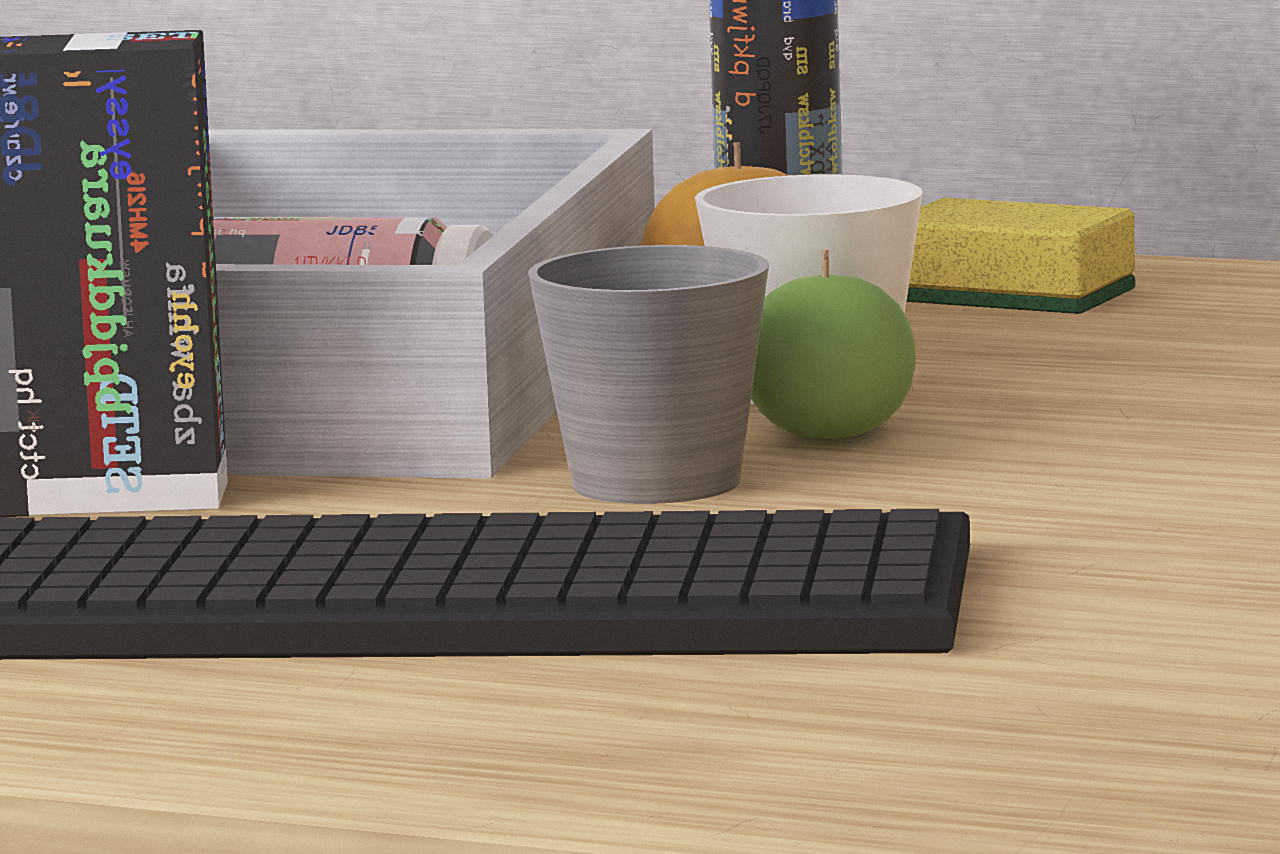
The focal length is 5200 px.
Using depth, how far is the keyboard @ <482, 584> from the cup @ <652, 366>? Tell me briefly. Roughly 0.17 meters.
How far into the scene is the keyboard @ <482, 584>, counting from the camera? Tell me briefly. Roughly 1.64 meters from the viewpoint.
In terms of distance to the camera, which is greater: the sponge @ <1021, 255> or the cup @ <652, 366>? Tell me briefly. Probably the sponge.
Check: the surface at <988, 763> nearer than 3 meters to camera? yes
